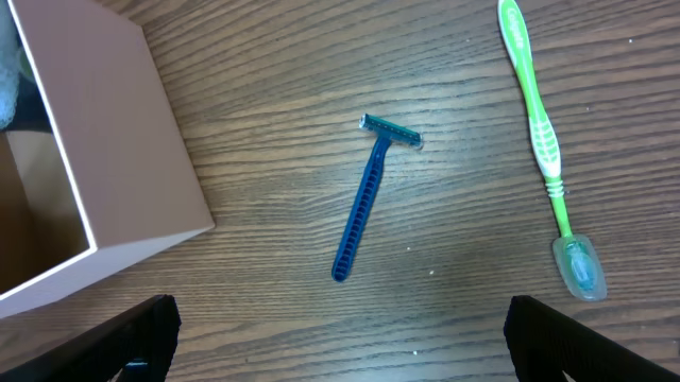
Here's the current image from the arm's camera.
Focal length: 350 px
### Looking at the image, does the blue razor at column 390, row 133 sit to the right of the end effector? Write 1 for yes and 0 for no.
1

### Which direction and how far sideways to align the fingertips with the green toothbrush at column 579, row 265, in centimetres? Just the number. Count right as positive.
+13.4

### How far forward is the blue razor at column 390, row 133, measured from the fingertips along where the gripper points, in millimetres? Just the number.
152

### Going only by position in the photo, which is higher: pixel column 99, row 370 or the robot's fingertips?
the robot's fingertips

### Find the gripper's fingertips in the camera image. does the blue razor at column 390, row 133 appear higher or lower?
higher

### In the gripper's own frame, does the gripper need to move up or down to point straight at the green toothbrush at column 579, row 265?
down

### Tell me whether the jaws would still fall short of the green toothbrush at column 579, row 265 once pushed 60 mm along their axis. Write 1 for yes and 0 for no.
1

